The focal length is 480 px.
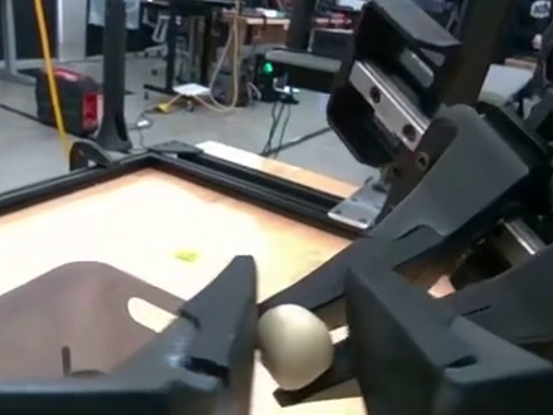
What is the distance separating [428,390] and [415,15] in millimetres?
130

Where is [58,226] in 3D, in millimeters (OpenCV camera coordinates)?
(-236, 20, 507)

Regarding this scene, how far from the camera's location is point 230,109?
432.5 centimetres

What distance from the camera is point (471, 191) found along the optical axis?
123 mm

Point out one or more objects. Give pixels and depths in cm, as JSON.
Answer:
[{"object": "round pale tan trinket", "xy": [295, 342], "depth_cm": 10.1}]

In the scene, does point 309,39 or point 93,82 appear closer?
point 309,39

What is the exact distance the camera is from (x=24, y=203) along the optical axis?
1.746ft

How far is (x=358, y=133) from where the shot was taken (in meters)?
0.192

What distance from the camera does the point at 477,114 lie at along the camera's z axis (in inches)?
5.10

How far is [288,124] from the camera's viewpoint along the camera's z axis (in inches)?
155.31

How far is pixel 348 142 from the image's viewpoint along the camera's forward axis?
0.197m

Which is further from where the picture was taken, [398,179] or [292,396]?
[398,179]

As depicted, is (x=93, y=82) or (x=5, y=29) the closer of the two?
(x=93, y=82)

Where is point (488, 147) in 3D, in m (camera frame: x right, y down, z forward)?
(0.053, -0.015, 0.125)

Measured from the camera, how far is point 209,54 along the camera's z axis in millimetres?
4129

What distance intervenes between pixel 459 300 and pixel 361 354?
0.116 ft

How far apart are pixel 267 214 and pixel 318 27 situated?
1.740ft

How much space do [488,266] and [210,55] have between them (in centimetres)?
426.1
